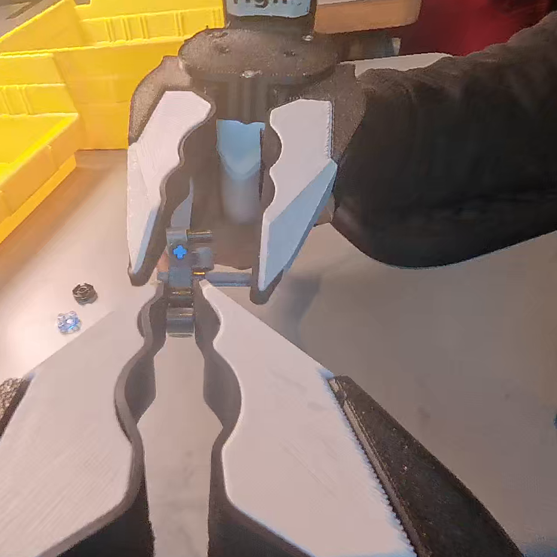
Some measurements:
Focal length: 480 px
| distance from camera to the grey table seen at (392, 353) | 28 centimeters |
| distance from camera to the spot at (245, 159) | 24 centimeters |
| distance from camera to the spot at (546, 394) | 26 centimeters |
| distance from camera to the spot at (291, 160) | 19 centimeters |
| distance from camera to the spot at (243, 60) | 23 centimeters |
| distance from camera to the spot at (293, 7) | 25 centimeters |
